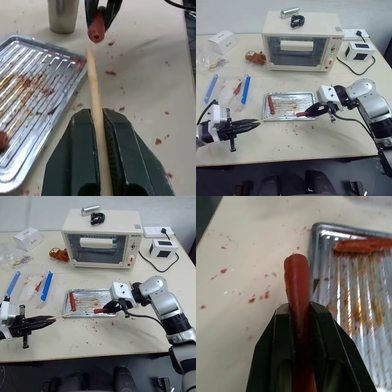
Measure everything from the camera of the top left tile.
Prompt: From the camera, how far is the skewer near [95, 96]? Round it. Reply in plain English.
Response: The distance between the lens and the skewer near [95, 96] is 10 cm.

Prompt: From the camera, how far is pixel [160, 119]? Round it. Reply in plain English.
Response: The distance between the lens and pixel [160, 119] is 26 cm.

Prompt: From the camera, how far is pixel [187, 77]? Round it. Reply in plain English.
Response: The distance between the lens and pixel [187, 77] is 34 cm.

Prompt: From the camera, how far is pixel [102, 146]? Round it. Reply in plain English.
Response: The distance between the lens and pixel [102, 146] is 8 cm.

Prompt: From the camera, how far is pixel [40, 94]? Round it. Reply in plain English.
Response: The distance between the lens and pixel [40, 94] is 26 cm.

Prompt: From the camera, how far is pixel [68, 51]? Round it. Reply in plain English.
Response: The distance between the lens and pixel [68, 51] is 34 cm.

